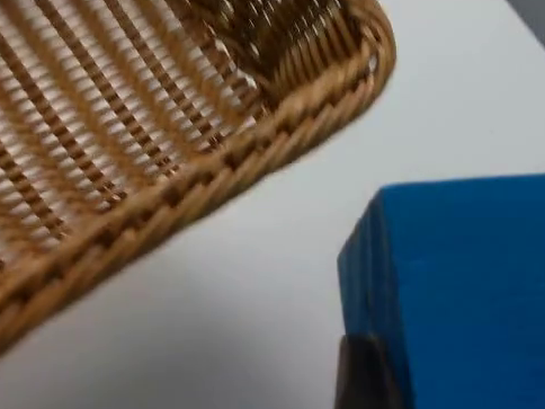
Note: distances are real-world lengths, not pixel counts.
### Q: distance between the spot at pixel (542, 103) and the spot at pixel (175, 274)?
30.8 cm.

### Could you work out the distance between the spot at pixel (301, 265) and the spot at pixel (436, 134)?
14.8 cm.

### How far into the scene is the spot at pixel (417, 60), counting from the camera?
51.7 cm.

